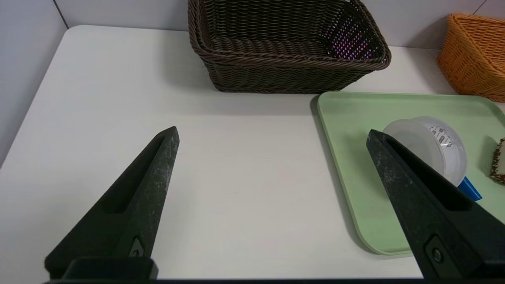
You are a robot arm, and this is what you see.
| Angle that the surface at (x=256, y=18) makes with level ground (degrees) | 81 |
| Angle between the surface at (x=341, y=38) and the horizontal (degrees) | 77 |
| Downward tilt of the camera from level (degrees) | 55 |
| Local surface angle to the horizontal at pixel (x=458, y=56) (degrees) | 69 |
